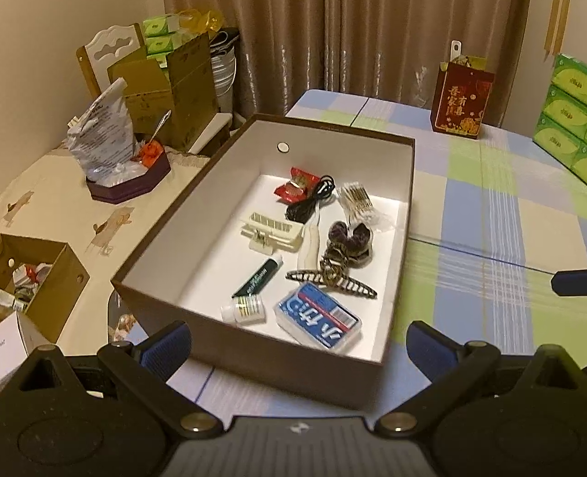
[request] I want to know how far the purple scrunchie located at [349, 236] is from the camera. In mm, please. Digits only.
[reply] 490
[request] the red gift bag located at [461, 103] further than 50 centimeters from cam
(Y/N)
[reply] Y
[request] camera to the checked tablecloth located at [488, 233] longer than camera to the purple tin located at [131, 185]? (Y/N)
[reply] N
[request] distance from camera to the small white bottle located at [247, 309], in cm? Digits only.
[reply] 38.9
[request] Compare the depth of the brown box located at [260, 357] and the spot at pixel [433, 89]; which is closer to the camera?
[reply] brown box located at [260, 357]
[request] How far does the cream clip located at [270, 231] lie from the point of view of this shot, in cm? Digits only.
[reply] 46.8
